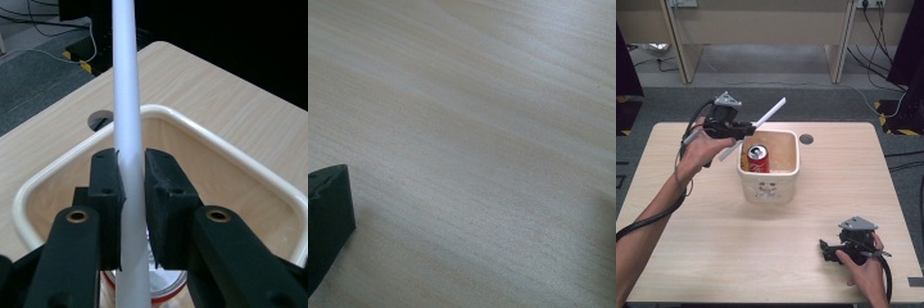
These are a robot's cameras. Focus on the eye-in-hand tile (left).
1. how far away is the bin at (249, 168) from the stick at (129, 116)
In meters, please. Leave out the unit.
0.139
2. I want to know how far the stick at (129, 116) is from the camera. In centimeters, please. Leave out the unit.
10.7
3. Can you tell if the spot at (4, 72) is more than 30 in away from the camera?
Yes
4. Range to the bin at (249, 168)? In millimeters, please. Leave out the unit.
219
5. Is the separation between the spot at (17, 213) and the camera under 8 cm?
No
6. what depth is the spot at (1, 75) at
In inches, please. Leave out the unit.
54.3
